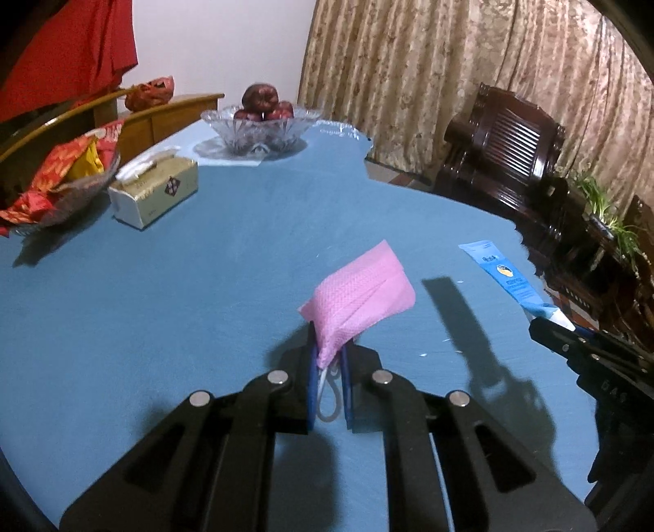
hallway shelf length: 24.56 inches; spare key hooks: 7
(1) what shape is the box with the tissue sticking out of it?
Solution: rectangular, like a small block
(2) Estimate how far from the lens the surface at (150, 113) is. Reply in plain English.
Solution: About 28.1 inches.
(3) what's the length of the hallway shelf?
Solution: 24.56 inches
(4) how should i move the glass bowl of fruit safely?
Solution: hold it with a steady grip on both sides and keep it level so the fruit doesn't roll out.
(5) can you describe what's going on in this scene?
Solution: a dark two-fingered gripper is holding a piece of pink textured material over a blue-covered table. around it are a tissue box, a glass bowl of dark red fruit, a blue and white packet and a bag with red and yellow wrapping. dark wooden furniture and a patterned curtain are in the background.
